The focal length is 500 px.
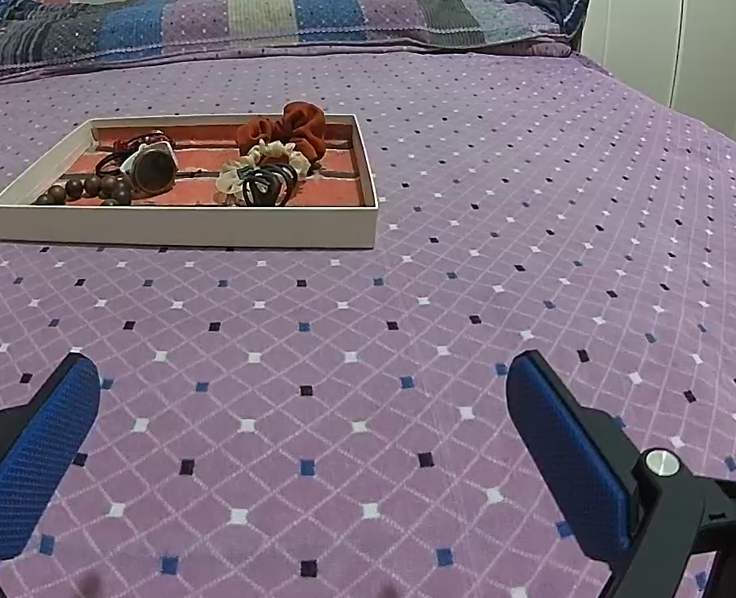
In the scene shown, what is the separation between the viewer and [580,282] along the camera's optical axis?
0.338 m

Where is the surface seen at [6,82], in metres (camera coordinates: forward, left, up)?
(0.906, 0.887, 0.511)

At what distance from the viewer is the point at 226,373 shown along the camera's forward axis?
0.839 feet

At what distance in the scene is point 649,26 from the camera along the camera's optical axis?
116.5 centimetres

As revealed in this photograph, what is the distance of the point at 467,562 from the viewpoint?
17.6 cm

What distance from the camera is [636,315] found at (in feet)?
0.989

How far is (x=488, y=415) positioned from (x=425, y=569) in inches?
3.53

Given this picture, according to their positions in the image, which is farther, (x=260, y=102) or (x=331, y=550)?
(x=260, y=102)

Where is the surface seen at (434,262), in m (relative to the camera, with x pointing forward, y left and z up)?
(0.363, -0.049, 0.026)

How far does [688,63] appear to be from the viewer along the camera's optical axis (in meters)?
1.241

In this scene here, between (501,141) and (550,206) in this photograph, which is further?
(501,141)

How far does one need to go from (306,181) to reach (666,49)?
140.7cm

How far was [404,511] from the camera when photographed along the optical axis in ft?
0.643

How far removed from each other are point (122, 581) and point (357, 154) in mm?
439

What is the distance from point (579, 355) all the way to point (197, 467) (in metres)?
0.212

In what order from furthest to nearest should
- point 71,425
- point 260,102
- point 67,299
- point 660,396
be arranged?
1. point 260,102
2. point 67,299
3. point 660,396
4. point 71,425

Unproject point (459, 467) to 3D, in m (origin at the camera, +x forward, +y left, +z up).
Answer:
(0.216, -0.043, -0.077)

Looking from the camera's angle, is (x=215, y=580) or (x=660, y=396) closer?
(x=215, y=580)

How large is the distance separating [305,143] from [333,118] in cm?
10.5

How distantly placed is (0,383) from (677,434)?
365 millimetres

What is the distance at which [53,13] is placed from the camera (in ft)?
3.734

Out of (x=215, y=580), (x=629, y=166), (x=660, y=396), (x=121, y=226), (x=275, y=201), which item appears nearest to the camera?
(x=215, y=580)

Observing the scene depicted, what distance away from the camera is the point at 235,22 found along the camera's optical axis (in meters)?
1.006
